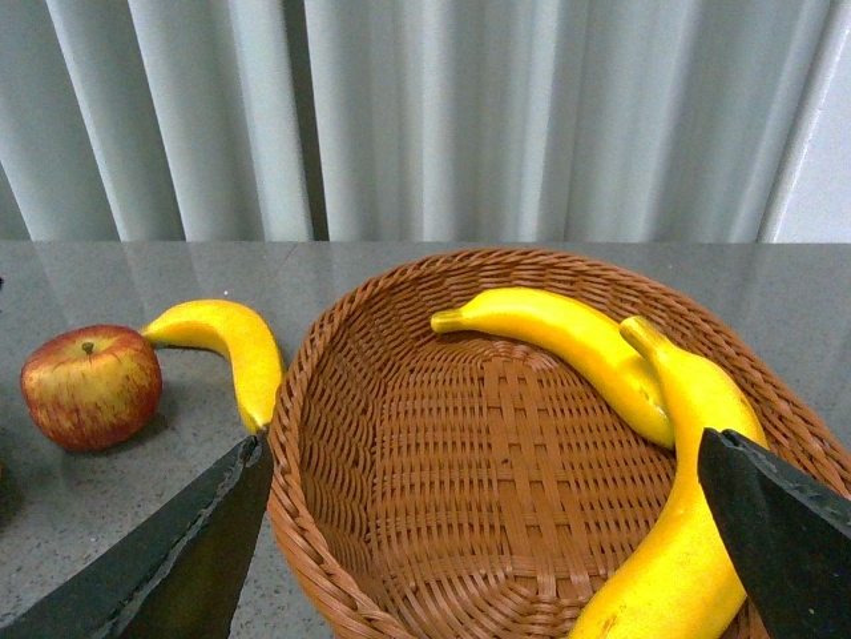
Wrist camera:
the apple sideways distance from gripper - left by 202 mm
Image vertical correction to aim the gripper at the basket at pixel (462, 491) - down
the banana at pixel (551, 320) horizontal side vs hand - right
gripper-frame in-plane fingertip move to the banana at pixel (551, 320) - right by 77 mm, down by 111 mm
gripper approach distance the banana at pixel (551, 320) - 245 mm
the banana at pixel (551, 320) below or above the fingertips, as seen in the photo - above
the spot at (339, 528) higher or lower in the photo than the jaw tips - lower
